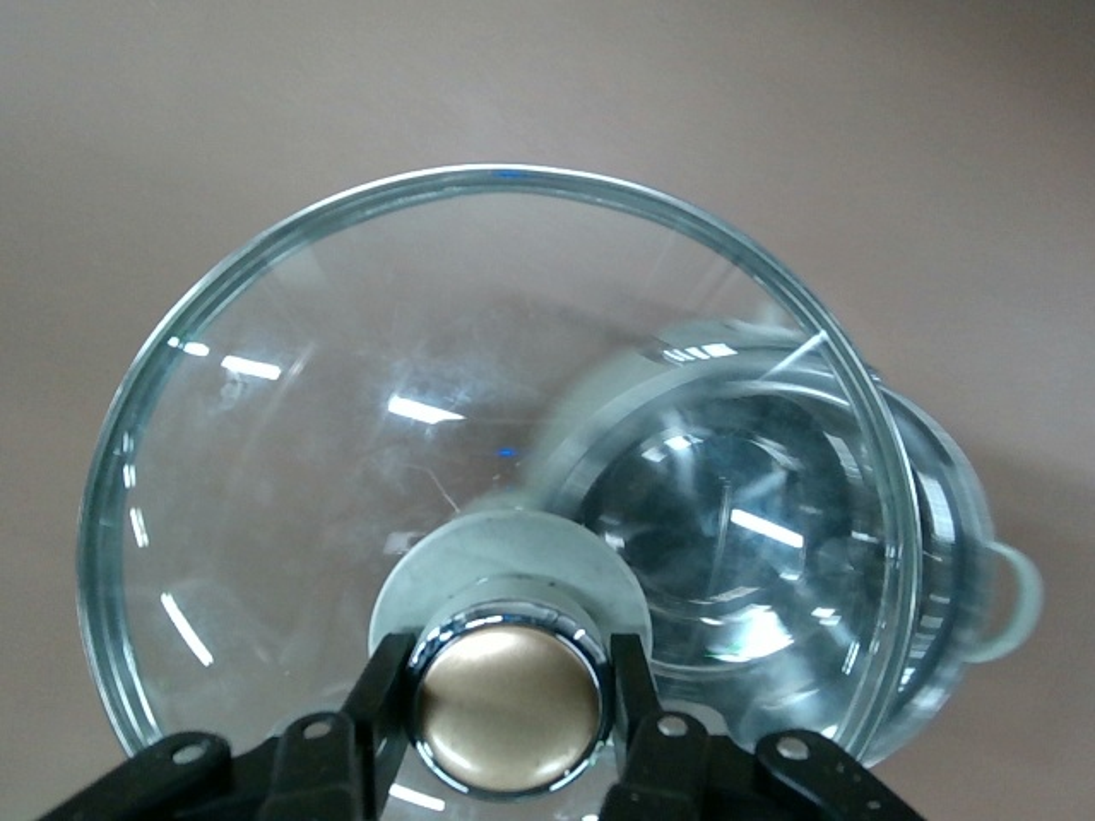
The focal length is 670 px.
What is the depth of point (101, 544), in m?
0.185
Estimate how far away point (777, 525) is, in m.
0.221
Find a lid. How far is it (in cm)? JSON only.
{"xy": [218, 495], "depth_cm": 20.9}
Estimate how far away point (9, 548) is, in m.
0.458
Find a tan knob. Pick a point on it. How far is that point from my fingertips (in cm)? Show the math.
Where the fingertips would meet: pixel (511, 668), depth ≈ 16.4 cm
Tan knob: pixel (507, 693), depth ≈ 13.5 cm
Ahead = object depth - fingertip depth = 13.5 - 16.4 = -2.9 cm
Right of the fingertips ≈ 0.1 cm
Down from the fingertips ≈ -0.6 cm
Straight-line distance = sqrt(ahead^2 + right^2 + down^2) = sqrt((-2.9)^2 + 0.1^2 + (-0.6)^2) = 3.0 cm
